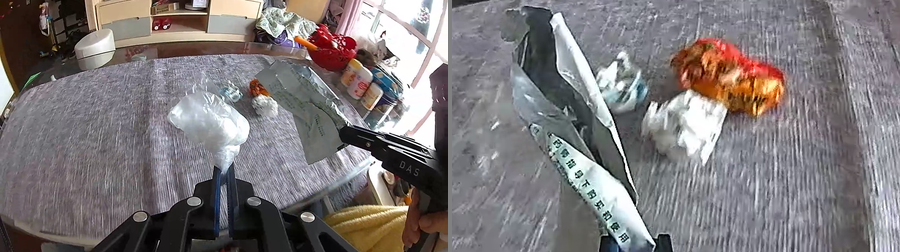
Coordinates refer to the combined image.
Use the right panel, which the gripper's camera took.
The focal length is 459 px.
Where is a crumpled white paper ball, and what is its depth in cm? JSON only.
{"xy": [683, 127], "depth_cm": 25.7}
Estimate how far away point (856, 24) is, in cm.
33.1
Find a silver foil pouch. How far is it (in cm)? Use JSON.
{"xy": [572, 116], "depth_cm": 12.6}
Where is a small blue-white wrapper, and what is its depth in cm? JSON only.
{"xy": [623, 86], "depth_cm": 31.1}
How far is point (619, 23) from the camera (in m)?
0.406
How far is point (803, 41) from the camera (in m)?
0.334
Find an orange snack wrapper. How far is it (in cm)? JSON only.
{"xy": [731, 75], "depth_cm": 27.3}
